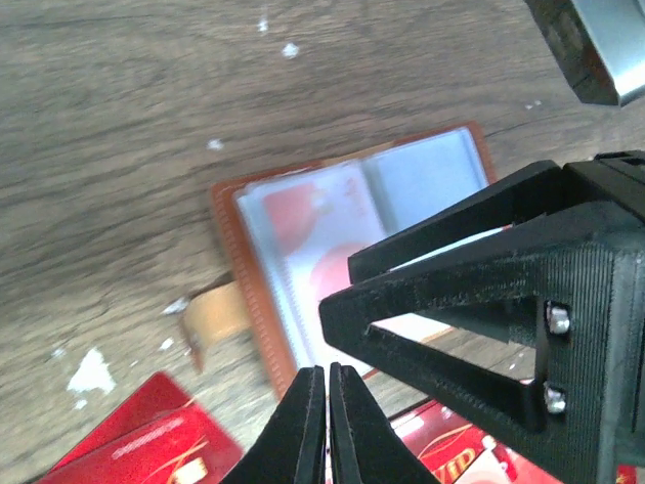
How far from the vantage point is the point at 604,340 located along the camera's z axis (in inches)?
3.07

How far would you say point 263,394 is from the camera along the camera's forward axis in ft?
0.600

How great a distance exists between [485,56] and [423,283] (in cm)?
20.0

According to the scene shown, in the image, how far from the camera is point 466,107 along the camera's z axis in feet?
0.763

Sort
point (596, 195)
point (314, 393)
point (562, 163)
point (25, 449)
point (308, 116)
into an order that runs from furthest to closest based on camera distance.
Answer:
point (562, 163) → point (308, 116) → point (25, 449) → point (596, 195) → point (314, 393)

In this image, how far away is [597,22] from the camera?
0.296ft

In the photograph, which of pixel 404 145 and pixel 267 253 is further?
pixel 404 145

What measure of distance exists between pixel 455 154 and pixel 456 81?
49 mm

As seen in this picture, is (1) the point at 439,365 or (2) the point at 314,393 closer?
(2) the point at 314,393

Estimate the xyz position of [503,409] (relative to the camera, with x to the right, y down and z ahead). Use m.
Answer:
(0.046, 0.042, 0.100)

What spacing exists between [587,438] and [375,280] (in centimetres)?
6.0

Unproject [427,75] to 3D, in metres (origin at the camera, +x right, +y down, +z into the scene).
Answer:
(0.059, -0.095, 0.226)

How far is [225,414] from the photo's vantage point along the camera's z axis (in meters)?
0.177

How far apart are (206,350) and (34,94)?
0.129 meters

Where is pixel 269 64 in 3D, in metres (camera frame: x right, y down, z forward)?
(-0.026, -0.088, 0.198)

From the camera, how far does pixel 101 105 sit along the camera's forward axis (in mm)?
173

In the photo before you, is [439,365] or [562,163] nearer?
[439,365]

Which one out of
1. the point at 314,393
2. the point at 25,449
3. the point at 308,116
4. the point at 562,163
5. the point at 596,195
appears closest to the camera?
the point at 314,393

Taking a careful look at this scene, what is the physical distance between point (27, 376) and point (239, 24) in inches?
7.09

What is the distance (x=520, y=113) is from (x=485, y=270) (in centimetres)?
19.8

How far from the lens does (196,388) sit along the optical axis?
0.572 ft

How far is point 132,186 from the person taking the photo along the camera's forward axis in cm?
17.4

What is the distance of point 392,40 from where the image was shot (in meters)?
0.221
